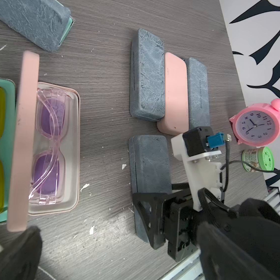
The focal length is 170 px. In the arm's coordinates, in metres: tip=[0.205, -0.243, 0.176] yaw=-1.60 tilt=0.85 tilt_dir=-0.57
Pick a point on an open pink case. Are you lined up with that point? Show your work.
Open pink case: pixel (73, 153)
Where the gripper would land if lowered vertically: (59, 205)
Offset right in the image: about 0.014 m
Offset up in the image: about 0.069 m
Image right, in the arm's axes = (cos(yaw), sin(yaw)) = (cos(-1.60), sin(-1.60)) = (-0.029, -1.000)
Image up, in the arm's axes = (-sin(yaw), cos(yaw)) = (1.000, -0.029)
Move = offset right * image right + offset up * image up = 0.014 * (-0.029, -1.000) + 0.069 * (1.000, -0.029) = (0.069, -0.016) m
Goal = tip + move = (0.205, -0.243) + (0.069, -0.016) = (0.274, -0.259) m
Distance to move = sqrt(0.069^2 + (-0.016)^2) = 0.071 m
Lined up (within 0.02 m)? 0.071 >= 0.02, so no
